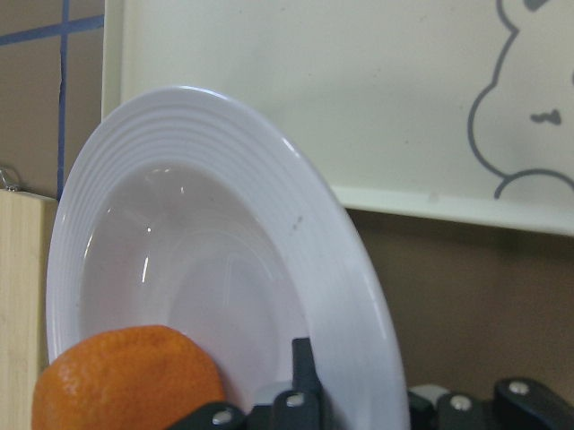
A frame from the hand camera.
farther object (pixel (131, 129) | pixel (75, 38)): pixel (75, 38)
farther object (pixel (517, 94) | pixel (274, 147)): pixel (517, 94)
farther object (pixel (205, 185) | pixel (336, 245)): pixel (205, 185)
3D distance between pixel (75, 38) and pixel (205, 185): 0.273 metres
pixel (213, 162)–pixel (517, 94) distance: 0.129 metres
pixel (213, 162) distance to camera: 0.146 metres
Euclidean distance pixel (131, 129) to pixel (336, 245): 0.106 metres
